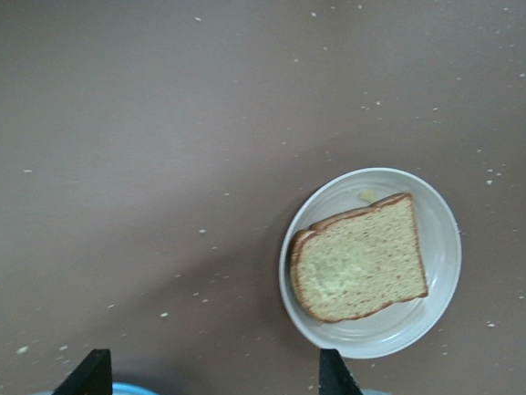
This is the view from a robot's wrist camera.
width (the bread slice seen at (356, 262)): 5 inches
